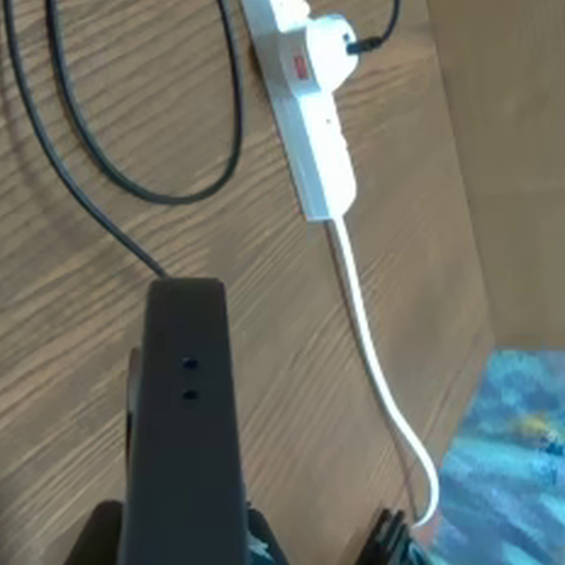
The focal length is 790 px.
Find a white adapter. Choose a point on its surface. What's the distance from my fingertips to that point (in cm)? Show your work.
Where the fingertips would meet: at (183, 544), depth ≈ 9.5 cm
White adapter: at (300, 45), depth ≈ 55.5 cm
Forward = object depth - fingertip depth = 55.5 - 9.5 = 46.0 cm
Right of the fingertips ≈ 7.7 cm
Down from the fingertips ≈ -18.7 cm
Straight-line distance = √(forward² + right² + down²) = √(46.0² + 7.7² + (-18.7)²) = 50.2 cm
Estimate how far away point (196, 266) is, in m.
0.51
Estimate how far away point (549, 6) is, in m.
0.82
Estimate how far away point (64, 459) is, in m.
0.41
